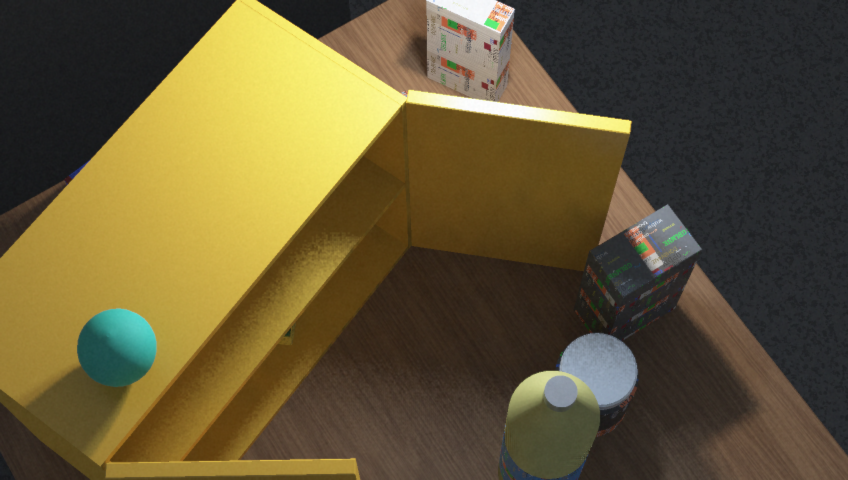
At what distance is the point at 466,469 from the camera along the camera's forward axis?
1536mm

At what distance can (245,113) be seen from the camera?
51.48 inches

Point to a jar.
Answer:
[603,374]

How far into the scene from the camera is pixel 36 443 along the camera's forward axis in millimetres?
1551

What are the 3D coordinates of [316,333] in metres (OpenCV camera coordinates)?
(-0.124, 0.108, 1.589)

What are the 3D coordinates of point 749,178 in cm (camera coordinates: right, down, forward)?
(62.0, -11.7, 263.1)

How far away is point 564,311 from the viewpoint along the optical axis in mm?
1607

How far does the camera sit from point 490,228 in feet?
5.09

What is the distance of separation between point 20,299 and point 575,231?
604 mm

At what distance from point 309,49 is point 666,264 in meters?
0.43

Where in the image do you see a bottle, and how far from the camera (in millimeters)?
[548,428], 1278 millimeters

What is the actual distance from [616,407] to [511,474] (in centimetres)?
13.3

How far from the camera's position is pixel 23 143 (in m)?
2.21

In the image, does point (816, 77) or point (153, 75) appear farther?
point (816, 77)

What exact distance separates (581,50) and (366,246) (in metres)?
1.24

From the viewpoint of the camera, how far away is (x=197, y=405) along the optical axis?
1377 mm

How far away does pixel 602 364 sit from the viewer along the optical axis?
4.785ft

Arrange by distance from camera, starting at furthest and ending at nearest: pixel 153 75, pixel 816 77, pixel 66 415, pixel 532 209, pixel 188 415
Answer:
pixel 816 77
pixel 153 75
pixel 532 209
pixel 188 415
pixel 66 415

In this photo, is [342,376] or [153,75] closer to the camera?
[342,376]
